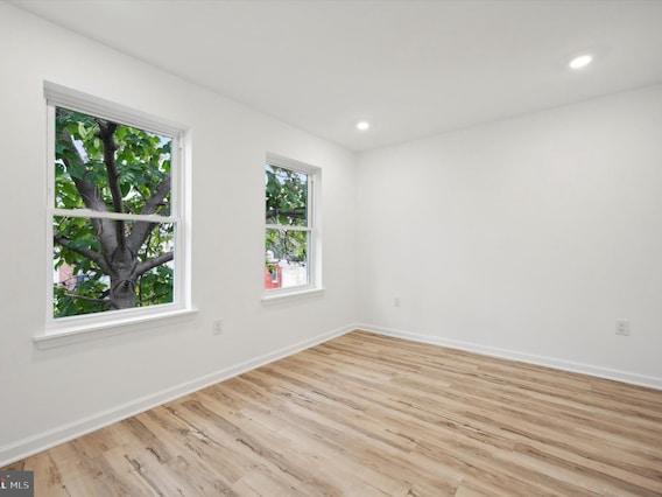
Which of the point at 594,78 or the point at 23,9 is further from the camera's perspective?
the point at 594,78

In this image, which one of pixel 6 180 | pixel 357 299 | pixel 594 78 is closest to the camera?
pixel 6 180

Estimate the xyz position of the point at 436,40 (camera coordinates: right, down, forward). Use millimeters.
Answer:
(687, -1359, 2177)

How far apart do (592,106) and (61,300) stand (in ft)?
14.7

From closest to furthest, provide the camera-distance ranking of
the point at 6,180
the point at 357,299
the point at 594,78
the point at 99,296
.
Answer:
the point at 6,180, the point at 99,296, the point at 594,78, the point at 357,299

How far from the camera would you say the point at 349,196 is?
4.52 meters

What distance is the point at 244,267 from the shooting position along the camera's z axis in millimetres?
3094

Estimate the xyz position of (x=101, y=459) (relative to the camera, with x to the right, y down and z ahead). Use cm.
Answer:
(-125, 115, 180)

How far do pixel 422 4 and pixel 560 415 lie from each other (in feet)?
9.05

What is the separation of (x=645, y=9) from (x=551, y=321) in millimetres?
2463

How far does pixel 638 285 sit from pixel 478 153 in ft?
6.10

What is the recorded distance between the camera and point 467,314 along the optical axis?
373 centimetres

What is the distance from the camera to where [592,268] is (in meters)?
3.03

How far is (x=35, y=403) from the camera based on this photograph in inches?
73.9

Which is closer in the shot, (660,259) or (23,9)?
(23,9)

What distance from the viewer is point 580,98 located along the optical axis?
3022 mm

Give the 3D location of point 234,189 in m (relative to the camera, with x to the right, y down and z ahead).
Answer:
(-0.87, -0.53, 2.99)

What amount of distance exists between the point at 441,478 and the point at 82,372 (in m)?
2.18

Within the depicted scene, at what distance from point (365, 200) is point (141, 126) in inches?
111

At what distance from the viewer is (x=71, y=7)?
1.85m

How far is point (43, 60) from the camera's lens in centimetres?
192

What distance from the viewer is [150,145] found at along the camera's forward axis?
8.44ft

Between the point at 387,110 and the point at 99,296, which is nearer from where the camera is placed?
the point at 99,296
